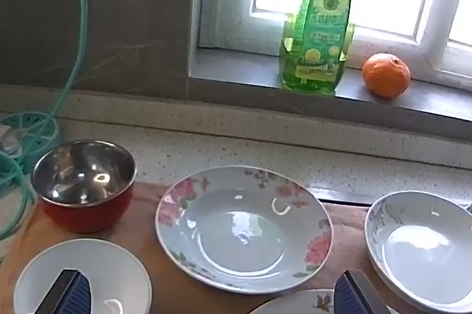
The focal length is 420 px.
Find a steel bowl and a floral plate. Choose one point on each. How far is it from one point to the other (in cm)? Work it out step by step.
Steel bowl: pixel (81, 180), depth: about 45.5 cm
Floral plate: pixel (245, 230), depth: about 44.7 cm
Gap across the image: about 18.9 cm
Depth gap = 45.5 - 44.7 = 0.8 cm
Straight-line distance = sqrt(gap across the image^2 + depth gap^2) = sqrt(18.9^2 + 0.8^2) = 18.9 cm
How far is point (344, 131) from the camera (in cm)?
61.2
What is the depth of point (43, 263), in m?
0.327
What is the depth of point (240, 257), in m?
0.416
